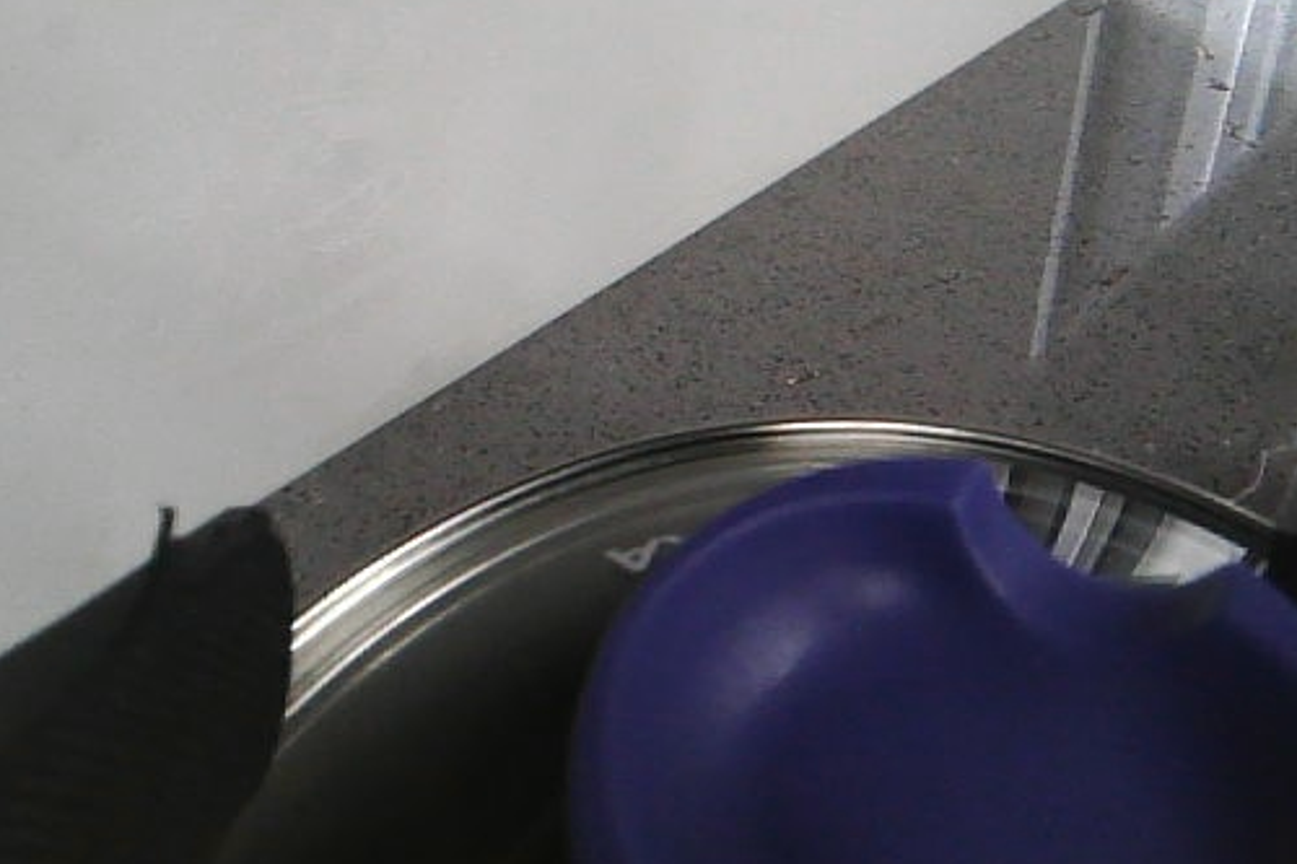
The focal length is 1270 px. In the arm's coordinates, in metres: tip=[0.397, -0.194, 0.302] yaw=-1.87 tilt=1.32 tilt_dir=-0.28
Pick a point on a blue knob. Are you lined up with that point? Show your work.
Blue knob: pixel (987, 717)
Spot straight below the gripper: (775, 610)
Error right in the picture ≈ 0.017 m
Error up in the picture ≈ -0.015 m
Picture right, in the arm's axes = (cos(yaw), sin(yaw)) = (cos(-1.87), sin(-1.87)) = (-0.295, -0.956)
Picture up, in the arm's axes = (-sin(yaw), cos(yaw)) = (0.956, -0.295)
Move = error right × picture right + error up × picture up = 0.017 × (-0.295, -0.956) + (-0.015) × (0.956, -0.295) = (-0.019, -0.012) m
Target = tip + move = (0.397, -0.194) + (-0.019, -0.012) = (0.378, -0.206) m
Distance to move = √((-0.019)² + (-0.012)²) = 0.022 m
Lined up (within 0.02 m)? 0.022 ≥ 0.02, so no
